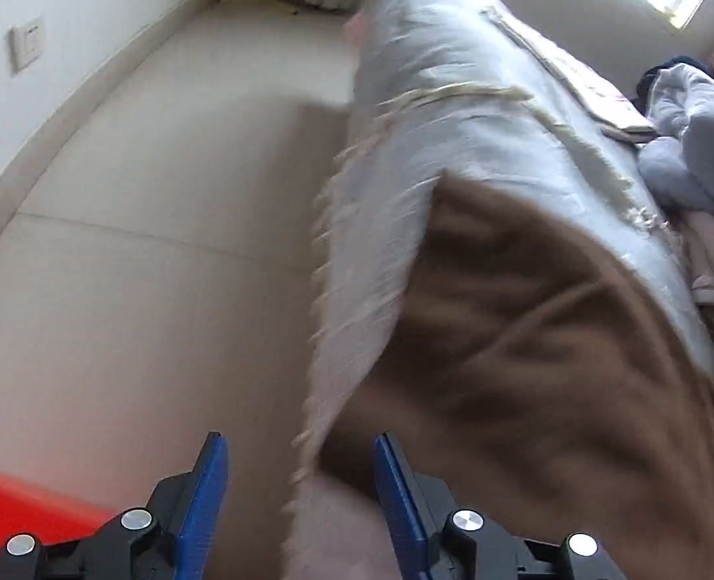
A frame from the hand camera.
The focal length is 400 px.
Check the photo: how much farther is the surface at (267, 88) than the surface at (578, 497)? Give it in inches. Format: JSON Answer: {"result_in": 40.7}
Answer this for the image: the surface at (260, 167) closer to the camera than the surface at (528, 51)? Format: JSON Answer: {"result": false}
Tell me the distance from the camera to the surface at (192, 298). Give it in inches. Format: JSON Answer: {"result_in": 27.3}
what is distance of the surface at (338, 7) to the camera
Give it in inches. Format: JSON Answer: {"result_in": 72.6}
Estimate the real-world distance between the surface at (578, 497) and the surface at (192, 298). Give it in inches. Format: JSON Answer: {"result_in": 27.2}
What's the camera depth reading for the surface at (421, 266)? Give it in inches. Format: JSON Answer: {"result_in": 7.4}
Please determine how far apart the surface at (421, 266) and the surface at (260, 167) are. Give it in inches. Format: JSON Answer: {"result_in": 32.8}
